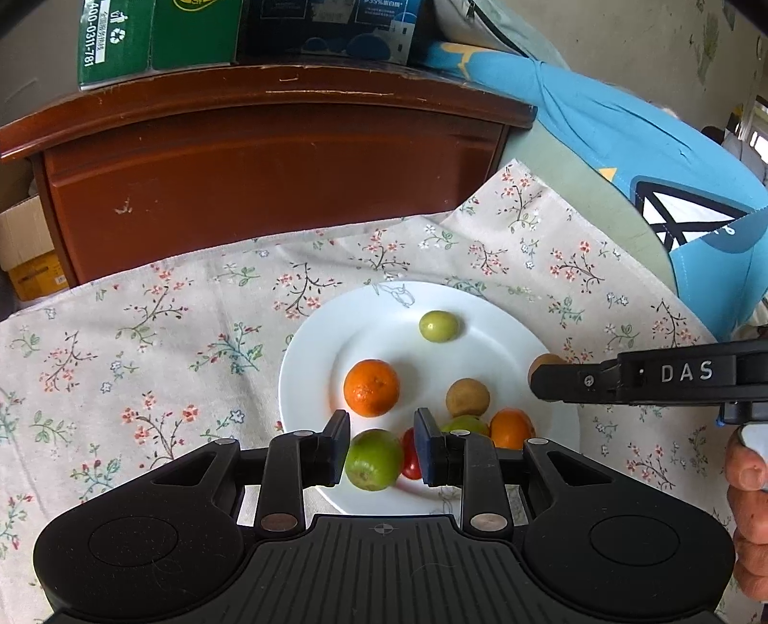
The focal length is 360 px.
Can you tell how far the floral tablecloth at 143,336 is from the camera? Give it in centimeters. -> 21.5 centimeters
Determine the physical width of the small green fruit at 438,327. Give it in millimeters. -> 23 millimeters
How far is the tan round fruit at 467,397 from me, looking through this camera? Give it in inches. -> 8.2 inches
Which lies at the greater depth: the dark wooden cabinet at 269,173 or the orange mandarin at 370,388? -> The dark wooden cabinet
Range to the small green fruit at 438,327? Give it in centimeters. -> 25.1 centimeters
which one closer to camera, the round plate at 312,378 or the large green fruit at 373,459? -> The large green fruit
